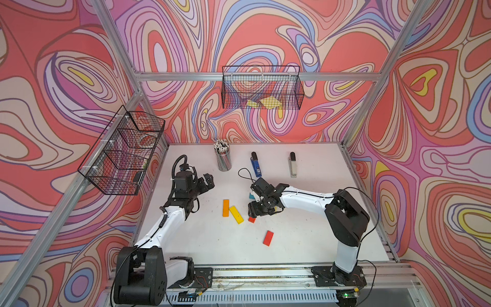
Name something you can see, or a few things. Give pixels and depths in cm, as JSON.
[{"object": "metal mesh pencil cup", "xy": [222, 147], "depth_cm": 95.7}, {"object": "red wooden block", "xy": [267, 241], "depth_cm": 83.8}, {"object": "blue stapler", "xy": [254, 158], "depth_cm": 109.3}, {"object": "yellow sticky notes", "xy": [271, 102], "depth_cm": 92.9}, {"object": "beige stapler", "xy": [291, 160], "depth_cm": 108.8}]
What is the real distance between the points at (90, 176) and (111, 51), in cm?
53.0
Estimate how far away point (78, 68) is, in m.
0.623
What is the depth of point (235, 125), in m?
1.159
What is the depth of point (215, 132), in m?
1.201
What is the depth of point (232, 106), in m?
1.071
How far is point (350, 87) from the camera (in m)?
0.988
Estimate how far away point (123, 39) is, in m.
0.795
